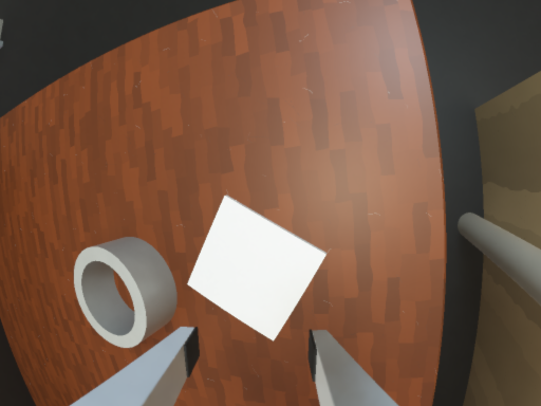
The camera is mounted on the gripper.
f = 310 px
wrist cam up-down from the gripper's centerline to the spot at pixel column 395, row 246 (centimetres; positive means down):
-3
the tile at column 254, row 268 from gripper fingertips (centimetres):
12
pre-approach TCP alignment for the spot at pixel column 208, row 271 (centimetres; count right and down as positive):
(-5, 0)
